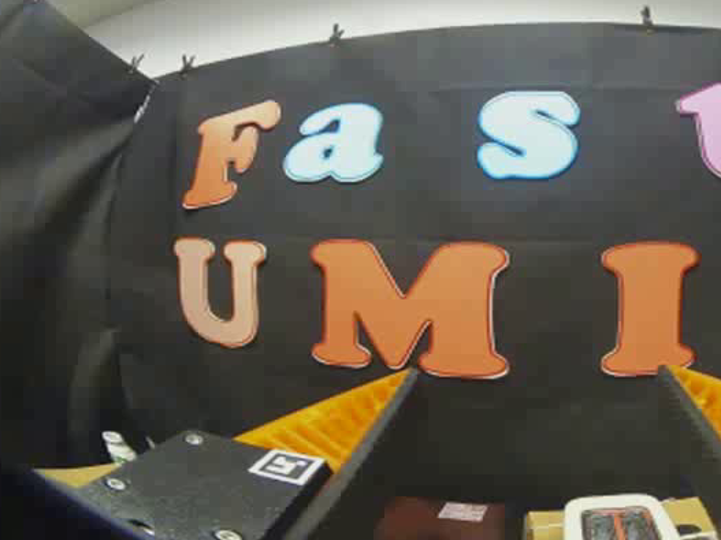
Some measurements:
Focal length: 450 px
farthest of the point at (538,416) and the point at (242,197) = point at (242,197)
shallower of the point at (301,17) and the point at (204,73) = point at (204,73)
depth to the point at (461,3) (inches) = 65.7
the point at (266,371) distance to camera (inches) = 38.7
the point at (357,136) distance from the point at (266,371) (inches) = 24.7
